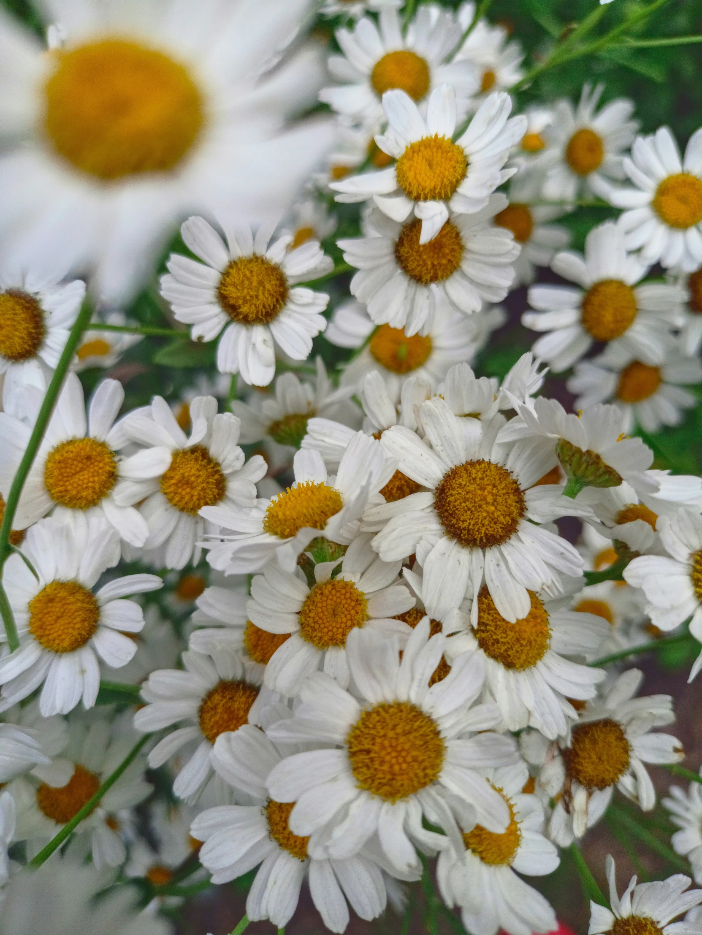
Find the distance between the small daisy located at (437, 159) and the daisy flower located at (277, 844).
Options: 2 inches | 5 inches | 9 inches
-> 5 inches
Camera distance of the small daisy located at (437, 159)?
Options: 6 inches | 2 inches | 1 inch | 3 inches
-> 6 inches
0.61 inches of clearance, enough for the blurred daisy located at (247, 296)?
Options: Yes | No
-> No
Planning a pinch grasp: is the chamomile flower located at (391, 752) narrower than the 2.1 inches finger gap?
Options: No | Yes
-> Yes
